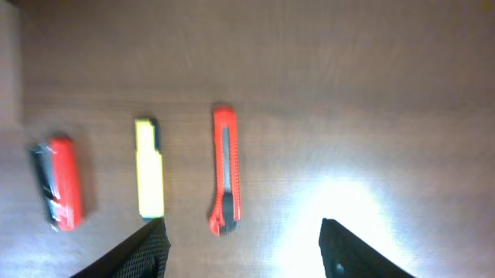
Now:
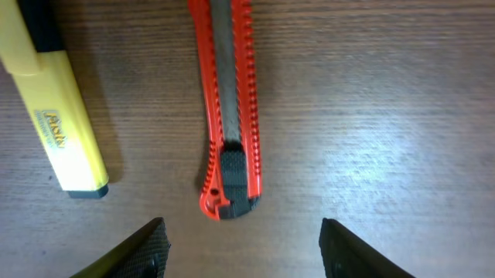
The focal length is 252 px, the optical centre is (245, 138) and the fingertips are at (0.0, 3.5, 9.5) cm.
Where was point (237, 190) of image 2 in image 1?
[228, 216]
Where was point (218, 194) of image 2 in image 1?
[219, 220]
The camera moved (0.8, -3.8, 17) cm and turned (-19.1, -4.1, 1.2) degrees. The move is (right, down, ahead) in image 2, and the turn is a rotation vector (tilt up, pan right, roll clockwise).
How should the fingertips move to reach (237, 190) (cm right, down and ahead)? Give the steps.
Match in image 1: (228, 216)
Lens distortion: small
With the camera's turn undone = (228, 216) rotated by (19.1, 4.1, -1.2) degrees = (247, 130)
Disparity in y = 130 − 190 = -60 px
Pixels from centre = 130 − 138 = -8 px
Depth = (focal length × move down − pixels from centre × move ahead) / disparity = (252 × (-3.8) − (-8) × 17) / (-60) = (-957.6 − (-136)) / (-60) = -821.6 / (-60) = 13.7 cm
Right of the camera = (x − centre x) × depth / focal length = (237 − 245) × 13.7 / 252 = -0.4 cm
Down from the camera = (y − centre y) × depth / focal length = (190 − 138) × 13.7 / 252 = 2.8 cm
From the fingertips = (right, down, depth) − fingertips = (-0.4, 2.8, 13.7) − (0.0, 3.5, 9.5) = (-0.4, -0.7, 4.2) cm
Between the fingers? no
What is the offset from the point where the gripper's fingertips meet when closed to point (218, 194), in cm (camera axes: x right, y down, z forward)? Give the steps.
Match in image 1: (219, 220)
Lens distortion: small
With the camera's turn undone = (219, 220) rotated by (19.1, 4.1, -1.2) degrees = (239, 133)
Disparity in y = 133 − 194 = -61 px
Pixels from centre = 133 − 138 = -5 px
Depth = (focal length × move down − pixels from centre × move ahead) / disparity = (252 × (-3.8) − (-5) × 17) / (-61) = (-957.6 − (-85)) / (-61) = -872.6 / (-61) = 14.3 cm
Right of the camera = (x − centre x) × depth / focal length = (218 − 245) × 14.3 / 252 = -1.5 cm
Down from the camera = (y − centre y) × depth / focal length = (194 − 138) × 14.3 / 252 = 3.2 cm
From the fingertips = (right, down, depth) − fingertips = (-1.5, 3.2, 14.3) − (0.0, 3.5, 9.5) = (-1.5, -0.3, 4.8) cm
Between the fingers? no
